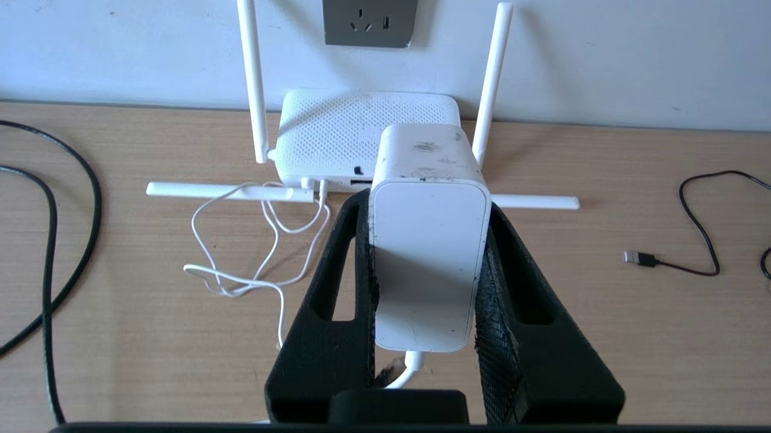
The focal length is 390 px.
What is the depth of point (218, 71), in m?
0.43
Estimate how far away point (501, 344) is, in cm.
8.6
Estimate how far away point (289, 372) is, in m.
0.07
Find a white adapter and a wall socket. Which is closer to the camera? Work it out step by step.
White adapter: pixel (429, 196), depth ≈ 9.8 cm
Wall socket: pixel (365, 23), depth ≈ 35.1 cm
Comparison: 9.8 < 35.1
Closer to the camera: white adapter
